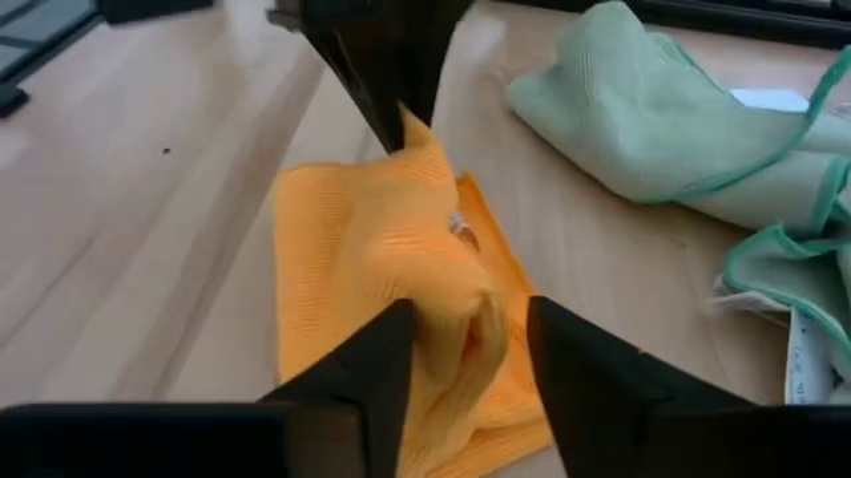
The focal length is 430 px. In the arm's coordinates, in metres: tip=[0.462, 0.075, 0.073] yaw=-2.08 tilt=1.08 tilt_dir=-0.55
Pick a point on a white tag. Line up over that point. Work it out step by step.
White tag: at (807, 367)
Where the gripper would land: (469, 313)
Offset right in the image ≈ 0.161 m
Offset up in the image ≈ 0.024 m (measured in the arm's xy plane; from this camera angle, the point appears below the landing spot)
Image right, in the arm's axes = (cos(yaw), sin(yaw)) = (cos(-2.08), sin(-2.08)) = (-0.487, -0.873)
Image up, in the arm's axes = (-sin(yaw), cos(yaw)) = (0.873, -0.487)
Move = offset right · image right + offset up · image up = 0.161 · (-0.487, -0.873) + 0.024 · (0.873, -0.487) = (-0.057, -0.152) m
Goal = tip + move = (0.462, 0.075) + (-0.057, -0.152) = (0.405, -0.077) m
Distance to move = √((-0.057)² + (-0.152)²) = 0.162 m
Lined up already (within 0.02 m)? 0.162 ≥ 0.02, so no
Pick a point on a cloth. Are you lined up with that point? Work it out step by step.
Cloth: at (652, 126)
Where the gripper would land: (469, 313)
Offset right in the image ≈ 0.126 m
Offset up in the image ≈ 0.162 m
Image right, in the arm's axes = (cos(yaw), sin(yaw)) = (cos(-2.08), sin(-2.08)) = (-0.487, -0.873)
Image up, in the arm's axes = (-sin(yaw), cos(yaw)) = (0.873, -0.487)
Move = offset right · image right + offset up · image up = 0.126 · (-0.487, -0.873) + 0.162 · (0.873, -0.487) = (0.080, -0.189) m
Goal = tip + move = (0.462, 0.075) + (0.080, -0.189) = (0.542, -0.114) m
Distance to move = √(0.080² + (-0.189)²) = 0.205 m
Lined up (within 0.02 m)? 0.205 ≥ 0.02, so no
